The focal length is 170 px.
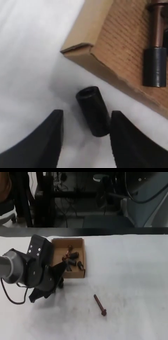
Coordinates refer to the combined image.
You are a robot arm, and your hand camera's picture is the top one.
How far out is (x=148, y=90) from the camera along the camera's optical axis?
0.526 ft

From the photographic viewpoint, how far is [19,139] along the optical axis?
0.115 m

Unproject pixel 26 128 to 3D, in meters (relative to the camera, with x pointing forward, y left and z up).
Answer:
(0.117, 0.038, -0.029)

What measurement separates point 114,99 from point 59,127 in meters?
0.061

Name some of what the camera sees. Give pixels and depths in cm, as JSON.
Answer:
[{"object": "cardboard box", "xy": [88, 49], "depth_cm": 9.0}, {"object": "loose sleeve", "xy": [93, 110], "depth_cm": 11.8}]

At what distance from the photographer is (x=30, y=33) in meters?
0.114

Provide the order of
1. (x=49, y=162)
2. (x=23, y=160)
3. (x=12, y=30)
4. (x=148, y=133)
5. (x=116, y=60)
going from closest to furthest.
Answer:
(x=23, y=160)
(x=49, y=162)
(x=12, y=30)
(x=116, y=60)
(x=148, y=133)

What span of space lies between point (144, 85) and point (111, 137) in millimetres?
62

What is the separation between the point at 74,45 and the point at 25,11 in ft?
0.141

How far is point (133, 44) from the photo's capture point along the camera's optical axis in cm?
15.1

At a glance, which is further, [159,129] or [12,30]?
[159,129]

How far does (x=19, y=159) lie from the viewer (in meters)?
0.064

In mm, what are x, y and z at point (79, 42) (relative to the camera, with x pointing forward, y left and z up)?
(92, 2, 22)

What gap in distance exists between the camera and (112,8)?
139 millimetres

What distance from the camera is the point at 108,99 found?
5.70 inches

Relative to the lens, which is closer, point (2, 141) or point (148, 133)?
point (2, 141)

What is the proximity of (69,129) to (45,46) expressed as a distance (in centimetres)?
6.2

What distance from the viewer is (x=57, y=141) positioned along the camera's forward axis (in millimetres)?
103
